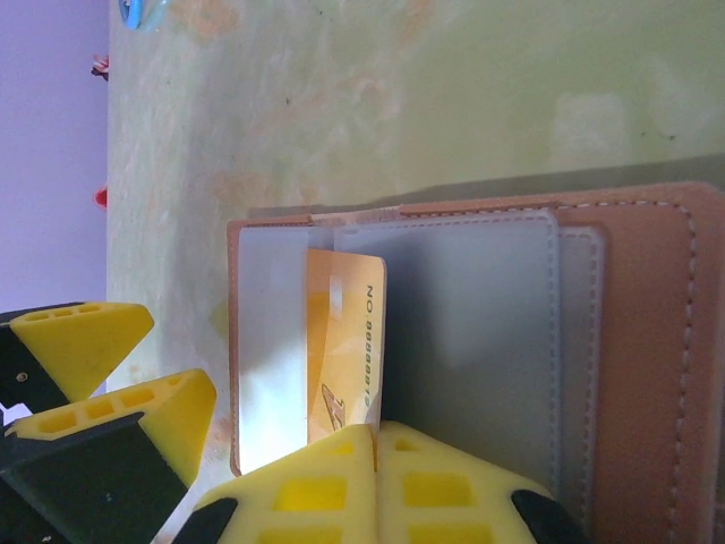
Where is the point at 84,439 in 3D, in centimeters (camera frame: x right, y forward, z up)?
(-8.4, 13.0, -5.0)

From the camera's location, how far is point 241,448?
0.572ft

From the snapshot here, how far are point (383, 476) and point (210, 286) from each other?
177 millimetres

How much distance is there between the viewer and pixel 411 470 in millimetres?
71

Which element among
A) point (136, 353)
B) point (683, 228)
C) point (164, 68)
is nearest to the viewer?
point (683, 228)

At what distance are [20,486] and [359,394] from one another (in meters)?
0.10

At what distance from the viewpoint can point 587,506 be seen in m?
0.07

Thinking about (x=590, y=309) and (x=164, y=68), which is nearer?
(x=590, y=309)

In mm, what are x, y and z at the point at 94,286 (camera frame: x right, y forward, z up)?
(-375, 606, -19)

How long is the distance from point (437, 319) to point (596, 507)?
0.04 m

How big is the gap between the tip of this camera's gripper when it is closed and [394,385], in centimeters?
1.5

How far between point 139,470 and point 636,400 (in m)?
0.14

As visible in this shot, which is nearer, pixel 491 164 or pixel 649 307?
pixel 649 307

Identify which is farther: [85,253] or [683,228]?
[85,253]

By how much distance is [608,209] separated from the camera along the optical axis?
6.8 cm

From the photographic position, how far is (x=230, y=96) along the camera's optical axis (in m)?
0.20

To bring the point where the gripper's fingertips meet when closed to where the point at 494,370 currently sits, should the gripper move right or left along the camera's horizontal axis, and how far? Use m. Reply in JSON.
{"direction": "right", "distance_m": 0.022}

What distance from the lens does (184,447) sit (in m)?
0.15

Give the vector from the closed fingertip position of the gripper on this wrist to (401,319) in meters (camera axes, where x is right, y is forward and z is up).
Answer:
(0.006, 0.007, 0.026)

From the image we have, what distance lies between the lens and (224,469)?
20.8cm

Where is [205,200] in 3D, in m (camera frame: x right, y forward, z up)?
(-0.083, 0.229, 0.038)

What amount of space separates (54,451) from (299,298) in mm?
83

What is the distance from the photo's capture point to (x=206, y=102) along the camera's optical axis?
22.9cm

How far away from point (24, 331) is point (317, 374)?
182 millimetres

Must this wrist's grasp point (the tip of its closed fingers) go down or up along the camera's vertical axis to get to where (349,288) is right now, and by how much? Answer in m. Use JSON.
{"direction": "up", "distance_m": 0.033}

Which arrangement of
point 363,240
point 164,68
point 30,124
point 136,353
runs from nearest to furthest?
point 363,240
point 164,68
point 136,353
point 30,124

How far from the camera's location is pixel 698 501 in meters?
0.06
